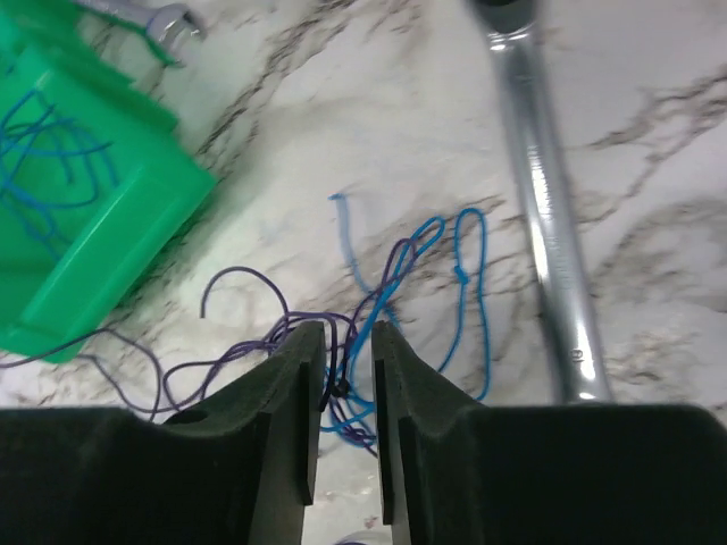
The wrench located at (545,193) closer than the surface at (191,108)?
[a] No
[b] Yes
[b]
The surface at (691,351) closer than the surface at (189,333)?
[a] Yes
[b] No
[a]
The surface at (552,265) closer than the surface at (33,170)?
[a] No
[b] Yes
[b]
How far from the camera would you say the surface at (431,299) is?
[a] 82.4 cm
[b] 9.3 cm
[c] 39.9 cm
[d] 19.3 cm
[d]
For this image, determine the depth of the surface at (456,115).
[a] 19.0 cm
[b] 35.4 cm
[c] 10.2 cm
[a]
